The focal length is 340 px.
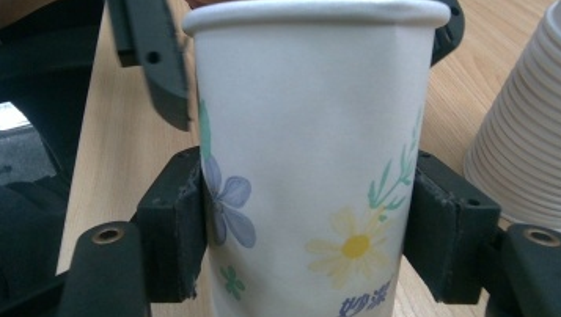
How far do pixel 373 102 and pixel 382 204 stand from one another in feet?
0.070

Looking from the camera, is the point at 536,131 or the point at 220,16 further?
the point at 536,131

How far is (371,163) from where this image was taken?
65 mm

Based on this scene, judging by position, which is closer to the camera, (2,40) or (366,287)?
(366,287)

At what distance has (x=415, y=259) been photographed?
84 millimetres

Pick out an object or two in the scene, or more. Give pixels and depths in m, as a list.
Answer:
- flowered paper cup [315,174]: 0.063 m

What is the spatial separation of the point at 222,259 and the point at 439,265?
48 millimetres

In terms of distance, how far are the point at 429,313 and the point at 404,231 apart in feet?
0.361

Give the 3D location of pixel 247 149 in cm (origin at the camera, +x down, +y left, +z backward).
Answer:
(-0.2, 0.6, -6.5)

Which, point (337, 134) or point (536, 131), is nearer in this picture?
point (337, 134)

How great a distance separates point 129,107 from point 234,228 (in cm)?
24.0

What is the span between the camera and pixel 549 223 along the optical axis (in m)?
0.185

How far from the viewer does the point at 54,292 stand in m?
0.059

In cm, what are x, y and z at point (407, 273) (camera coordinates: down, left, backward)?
(5.9, -6.5, -17.9)

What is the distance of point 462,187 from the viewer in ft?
0.253

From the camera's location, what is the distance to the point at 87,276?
5.4 centimetres

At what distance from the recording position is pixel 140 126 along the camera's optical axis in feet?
0.858

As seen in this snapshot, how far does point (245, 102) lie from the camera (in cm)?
6.2
